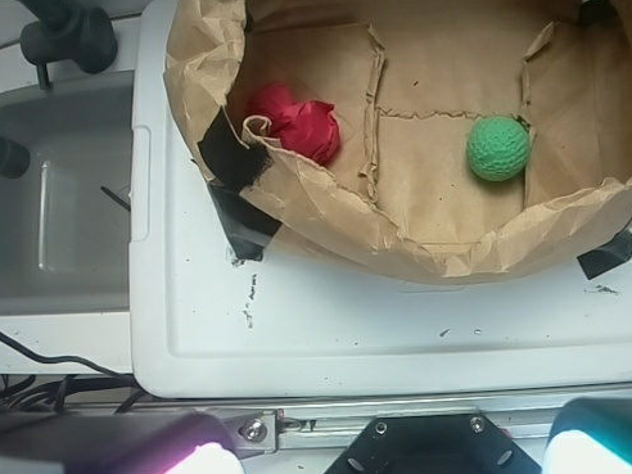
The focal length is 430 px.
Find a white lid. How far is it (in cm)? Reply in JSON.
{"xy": [424, 328], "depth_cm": 28.3}
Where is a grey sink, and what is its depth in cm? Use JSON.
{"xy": [52, 207], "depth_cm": 35.3}
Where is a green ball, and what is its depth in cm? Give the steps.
Location: (497, 147)
Edges: (498, 116), (498, 181)
Size in pixels = 181 - 116 = 65 px
Real size ≈ 4.0 cm
Distance from the camera = focal length * real size / size in pixels = 430 * 4.0 / 65 = 26.5 cm
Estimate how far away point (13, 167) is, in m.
0.343
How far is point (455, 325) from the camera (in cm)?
28.2
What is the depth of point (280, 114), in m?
0.240
